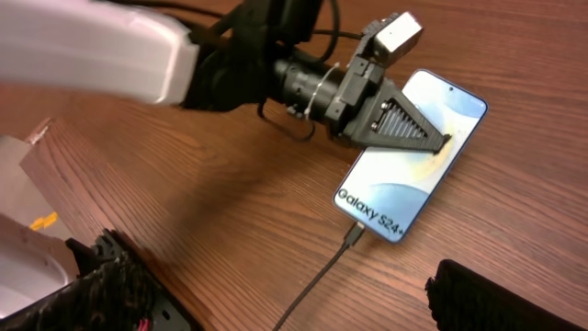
Operator: Camera distance of the phone at column 392, row 179? A rough figure will do. Don't use digits.
Robot: Twenty-eight centimetres.
Operator: what's the side-to-side gap from the fingers to the phone at column 392, row 179
A rough figure will do. Don't use digits.
Robot: Nine centimetres right.
